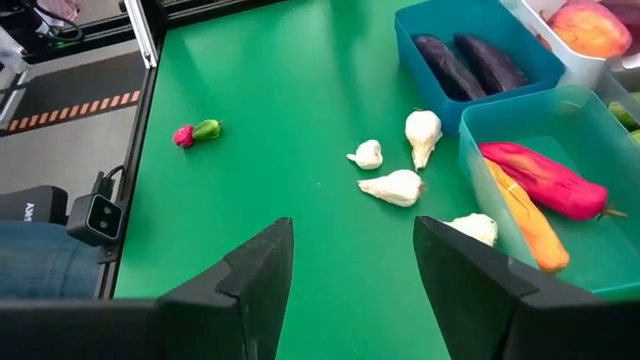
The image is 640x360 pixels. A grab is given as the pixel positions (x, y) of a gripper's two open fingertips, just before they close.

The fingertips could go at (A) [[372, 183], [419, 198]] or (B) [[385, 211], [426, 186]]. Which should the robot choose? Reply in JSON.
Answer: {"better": "B", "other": "slips"}

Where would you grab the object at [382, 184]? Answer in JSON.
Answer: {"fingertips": [[378, 215], [407, 166]]}

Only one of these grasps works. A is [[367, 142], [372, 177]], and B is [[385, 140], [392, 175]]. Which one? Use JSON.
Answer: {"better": "A", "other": "slips"}

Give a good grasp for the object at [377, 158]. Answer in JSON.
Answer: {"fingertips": [[337, 159], [399, 159]]}

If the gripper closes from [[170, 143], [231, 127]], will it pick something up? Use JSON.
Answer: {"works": true}

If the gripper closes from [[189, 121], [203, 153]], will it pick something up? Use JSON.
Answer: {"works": true}

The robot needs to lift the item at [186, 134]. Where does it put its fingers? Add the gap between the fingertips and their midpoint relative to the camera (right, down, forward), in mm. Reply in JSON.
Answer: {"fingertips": [[173, 148], [227, 123]], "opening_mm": 81, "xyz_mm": [-166, -63, 455]}

